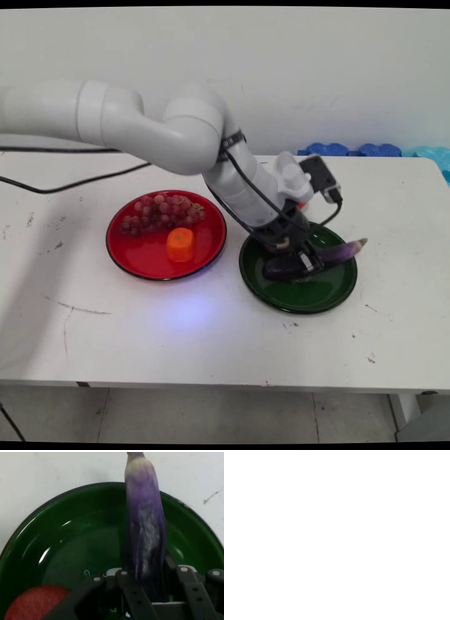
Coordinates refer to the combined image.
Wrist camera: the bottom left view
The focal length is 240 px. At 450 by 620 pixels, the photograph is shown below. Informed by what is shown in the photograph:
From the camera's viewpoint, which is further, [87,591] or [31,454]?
[31,454]

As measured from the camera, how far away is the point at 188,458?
0.28 m

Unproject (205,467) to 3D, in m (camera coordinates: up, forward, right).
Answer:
(0.077, 0.278, 0.104)

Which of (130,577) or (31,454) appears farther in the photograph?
(31,454)

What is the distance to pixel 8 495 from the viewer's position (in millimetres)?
267

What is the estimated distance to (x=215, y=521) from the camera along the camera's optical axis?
10.28 inches

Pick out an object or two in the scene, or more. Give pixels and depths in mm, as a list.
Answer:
- round green plate [29,544]: 238 mm

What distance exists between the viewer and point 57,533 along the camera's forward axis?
0.25 metres

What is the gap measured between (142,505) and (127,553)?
0.04 meters

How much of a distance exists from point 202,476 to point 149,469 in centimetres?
12.7

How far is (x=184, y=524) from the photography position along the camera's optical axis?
24.2 cm

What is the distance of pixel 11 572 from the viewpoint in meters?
0.23

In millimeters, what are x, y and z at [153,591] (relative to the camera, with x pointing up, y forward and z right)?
(-37, 166, 28)

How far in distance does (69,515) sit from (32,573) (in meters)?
0.07

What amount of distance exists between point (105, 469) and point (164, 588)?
16.0 centimetres

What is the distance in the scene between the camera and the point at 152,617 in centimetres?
9.8

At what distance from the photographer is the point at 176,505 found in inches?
9.37
